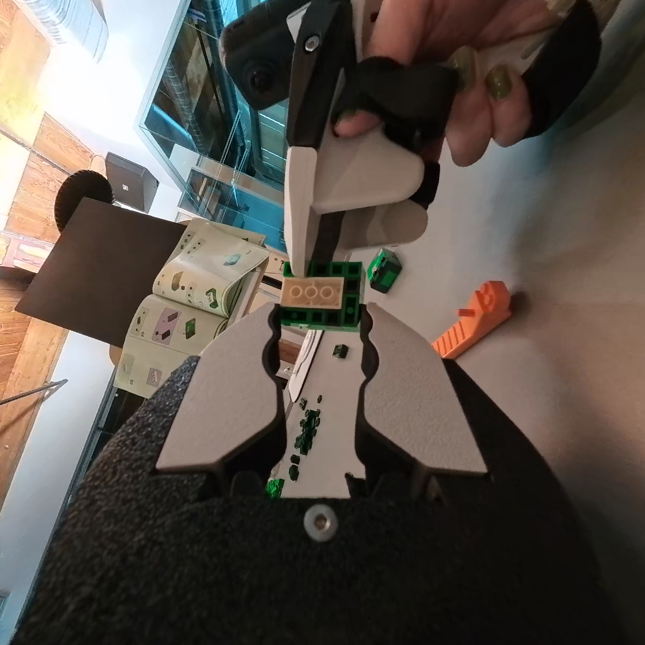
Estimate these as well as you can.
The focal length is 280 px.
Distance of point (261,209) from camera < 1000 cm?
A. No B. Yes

B.

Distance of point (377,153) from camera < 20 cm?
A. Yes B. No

A.

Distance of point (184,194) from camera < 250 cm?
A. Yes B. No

B.

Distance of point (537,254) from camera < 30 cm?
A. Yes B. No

A.

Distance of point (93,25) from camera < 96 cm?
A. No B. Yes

A.

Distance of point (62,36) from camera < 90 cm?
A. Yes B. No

B.

